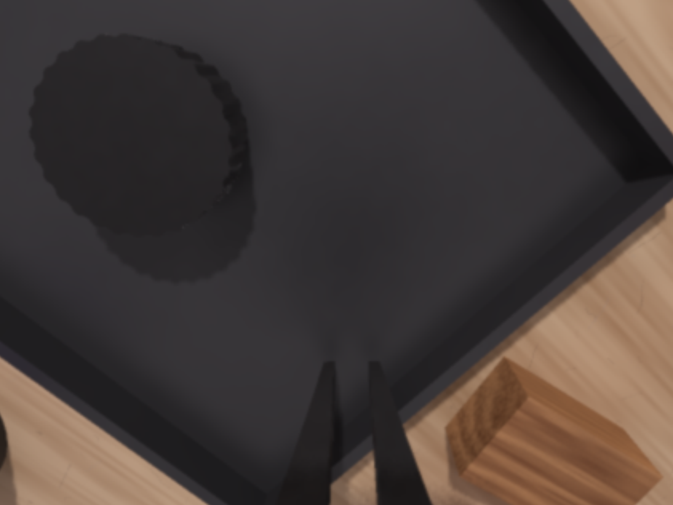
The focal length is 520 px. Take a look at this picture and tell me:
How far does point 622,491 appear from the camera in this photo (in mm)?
159

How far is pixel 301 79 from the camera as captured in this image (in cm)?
14.3

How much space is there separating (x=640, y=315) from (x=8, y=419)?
0.714 feet

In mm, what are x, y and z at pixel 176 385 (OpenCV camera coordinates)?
(-53, 45, 173)

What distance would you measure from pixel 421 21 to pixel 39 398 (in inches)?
6.77

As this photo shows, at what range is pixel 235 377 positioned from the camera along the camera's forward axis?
0.565ft

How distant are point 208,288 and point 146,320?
0.077 feet

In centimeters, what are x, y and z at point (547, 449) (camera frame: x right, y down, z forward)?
(6.4, 6.0, 15.4)

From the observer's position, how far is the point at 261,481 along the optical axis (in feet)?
0.61

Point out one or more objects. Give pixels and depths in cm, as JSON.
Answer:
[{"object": "tray", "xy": [338, 214], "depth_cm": 15.5}, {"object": "cap", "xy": [136, 133], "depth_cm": 12.6}, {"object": "block", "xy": [549, 454], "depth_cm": 15.5}]

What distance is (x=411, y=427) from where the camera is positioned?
181 mm

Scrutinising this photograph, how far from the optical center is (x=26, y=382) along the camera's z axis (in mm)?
177

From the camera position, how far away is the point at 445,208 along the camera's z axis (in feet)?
0.50

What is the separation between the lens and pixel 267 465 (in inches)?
7.20
